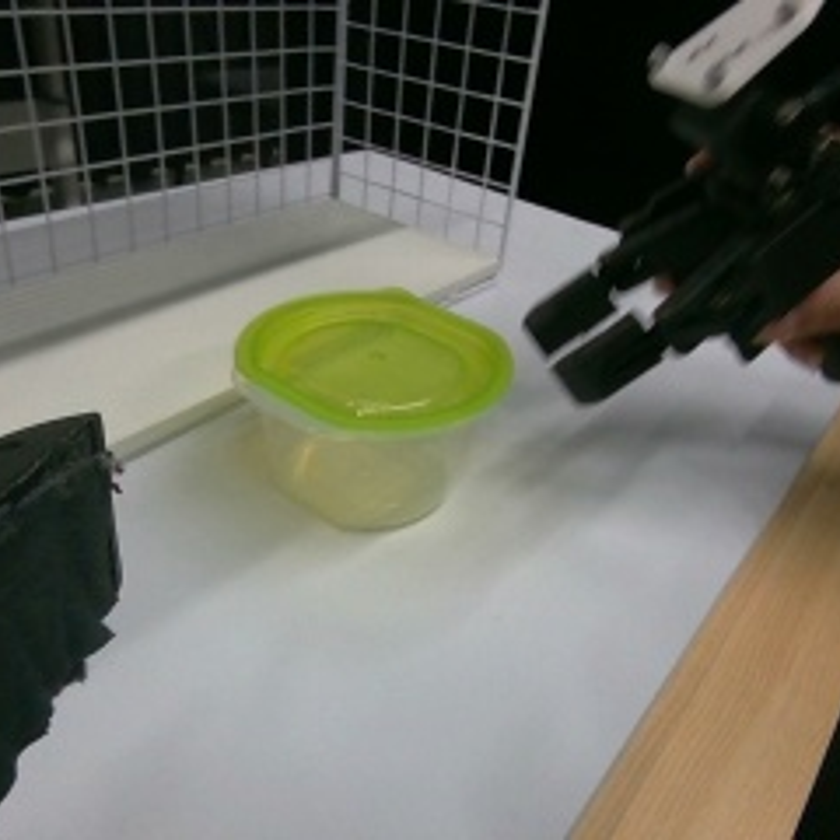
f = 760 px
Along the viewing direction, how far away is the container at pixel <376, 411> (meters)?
Depth: 0.265 m.
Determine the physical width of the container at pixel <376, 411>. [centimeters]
Around 9.3 cm across.
